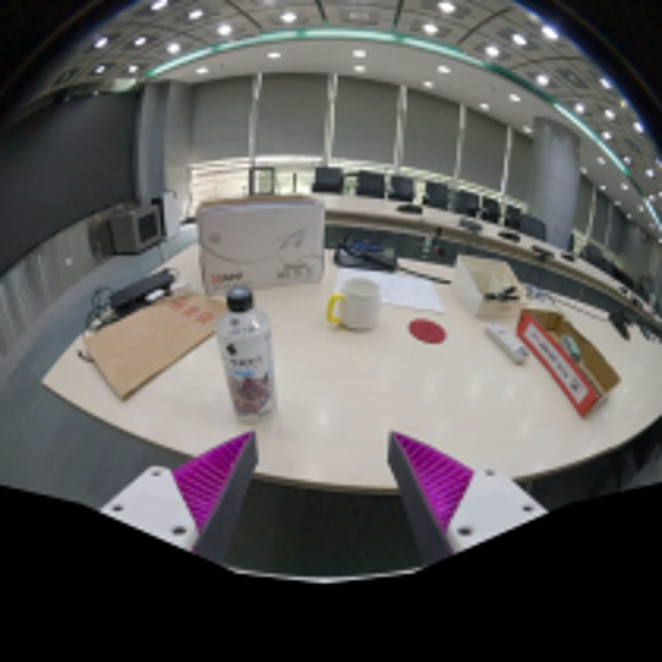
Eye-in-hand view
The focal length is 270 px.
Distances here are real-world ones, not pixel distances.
[request] Distance from pixel <111, 206> to pixel <269, 212>?
[reply] About 4259 mm, straight-line.
[request] Of pixel <383, 105> and pixel <505, 446>, which one is farther from the camera?
[reply] My answer is pixel <383, 105>.
[request] Would you say pixel <111, 206> or pixel <524, 357> is farther from the camera?
[reply] That's pixel <111, 206>.
